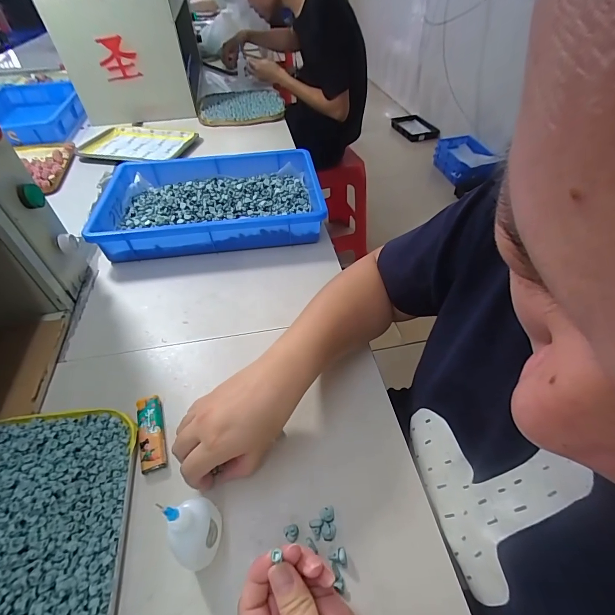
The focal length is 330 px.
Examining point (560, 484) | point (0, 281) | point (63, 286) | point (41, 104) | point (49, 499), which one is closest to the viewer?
point (560, 484)

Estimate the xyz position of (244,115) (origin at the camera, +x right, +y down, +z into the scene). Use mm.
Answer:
(-184, -563, 974)

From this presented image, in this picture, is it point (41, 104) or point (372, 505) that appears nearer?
point (372, 505)

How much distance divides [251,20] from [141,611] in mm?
2015

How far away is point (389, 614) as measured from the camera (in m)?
0.25

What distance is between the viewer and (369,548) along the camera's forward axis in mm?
282

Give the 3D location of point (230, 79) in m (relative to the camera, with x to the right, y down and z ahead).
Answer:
(-0.298, -0.879, 1.288)

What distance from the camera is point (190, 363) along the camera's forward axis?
408mm

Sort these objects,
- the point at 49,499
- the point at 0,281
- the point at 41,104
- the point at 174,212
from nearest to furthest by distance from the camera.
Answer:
the point at 49,499 < the point at 0,281 < the point at 174,212 < the point at 41,104

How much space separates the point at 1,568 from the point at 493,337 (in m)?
0.41

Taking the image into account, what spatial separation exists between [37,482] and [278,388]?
22.8 centimetres

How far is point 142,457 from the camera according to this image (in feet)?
1.06

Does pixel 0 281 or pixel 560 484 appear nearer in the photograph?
pixel 560 484

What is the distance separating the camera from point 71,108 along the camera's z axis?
3.098ft

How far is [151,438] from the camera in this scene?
33.3 centimetres

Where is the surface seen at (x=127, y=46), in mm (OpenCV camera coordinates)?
(-455, -657, 840)

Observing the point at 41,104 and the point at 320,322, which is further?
the point at 41,104

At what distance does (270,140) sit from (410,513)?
40.65 inches

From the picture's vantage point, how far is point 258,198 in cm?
62.6

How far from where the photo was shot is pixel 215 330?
437 millimetres

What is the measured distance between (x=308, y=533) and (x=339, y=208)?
1.67 metres

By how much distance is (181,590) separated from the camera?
0.27 meters

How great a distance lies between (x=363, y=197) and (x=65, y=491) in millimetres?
1578
